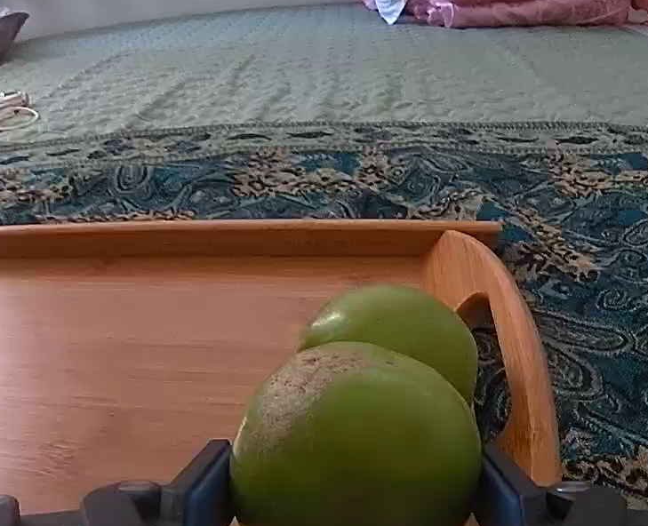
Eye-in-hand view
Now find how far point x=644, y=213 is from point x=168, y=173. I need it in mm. The distance is about 323 mm.
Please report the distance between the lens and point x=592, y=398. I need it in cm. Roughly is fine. I'd estimate 24 cm.
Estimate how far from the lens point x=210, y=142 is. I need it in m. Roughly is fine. Roughly 0.55 m.
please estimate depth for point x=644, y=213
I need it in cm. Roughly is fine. About 38 cm from the camera.
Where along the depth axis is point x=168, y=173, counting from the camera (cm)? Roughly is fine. 47 cm or so.
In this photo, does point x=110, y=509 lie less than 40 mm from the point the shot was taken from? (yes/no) no
